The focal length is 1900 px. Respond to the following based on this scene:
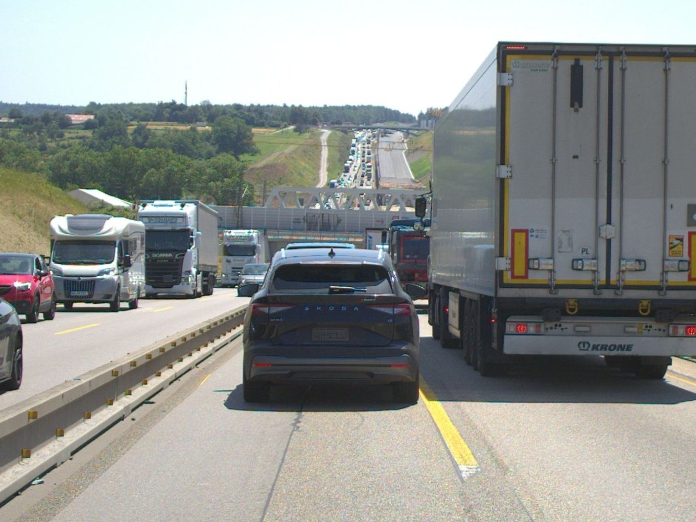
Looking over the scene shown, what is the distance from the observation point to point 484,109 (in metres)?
26.2

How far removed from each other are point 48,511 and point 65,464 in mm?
1937

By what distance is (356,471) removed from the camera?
13.4m

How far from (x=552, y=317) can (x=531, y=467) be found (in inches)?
305

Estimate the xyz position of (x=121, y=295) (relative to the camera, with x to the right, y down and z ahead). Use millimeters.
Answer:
(-6464, 968, 54206)

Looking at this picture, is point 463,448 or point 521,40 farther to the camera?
point 521,40

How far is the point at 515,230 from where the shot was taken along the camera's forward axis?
68.9 feet

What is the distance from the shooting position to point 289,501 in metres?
11.7

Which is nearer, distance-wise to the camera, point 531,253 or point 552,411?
point 552,411

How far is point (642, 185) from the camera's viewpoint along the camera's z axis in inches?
834

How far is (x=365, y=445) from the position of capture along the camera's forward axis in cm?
1519

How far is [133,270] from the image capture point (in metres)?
54.4

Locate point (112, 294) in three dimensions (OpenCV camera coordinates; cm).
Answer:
(-671, 93, 5403)

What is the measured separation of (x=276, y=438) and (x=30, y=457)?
3.79m

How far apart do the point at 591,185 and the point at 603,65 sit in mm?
1333

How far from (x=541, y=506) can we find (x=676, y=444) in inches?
173

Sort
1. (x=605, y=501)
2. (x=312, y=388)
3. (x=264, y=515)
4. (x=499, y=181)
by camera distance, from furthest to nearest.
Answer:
1. (x=499, y=181)
2. (x=312, y=388)
3. (x=605, y=501)
4. (x=264, y=515)

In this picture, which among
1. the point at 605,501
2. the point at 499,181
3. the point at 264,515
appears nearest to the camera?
the point at 264,515

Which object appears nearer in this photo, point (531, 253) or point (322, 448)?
point (322, 448)

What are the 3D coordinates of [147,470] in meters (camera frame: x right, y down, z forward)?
(-1.41, 1.47, 13.39)

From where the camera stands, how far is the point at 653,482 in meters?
13.0

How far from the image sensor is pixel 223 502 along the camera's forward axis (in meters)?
11.6

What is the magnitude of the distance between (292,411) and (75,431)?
510 cm
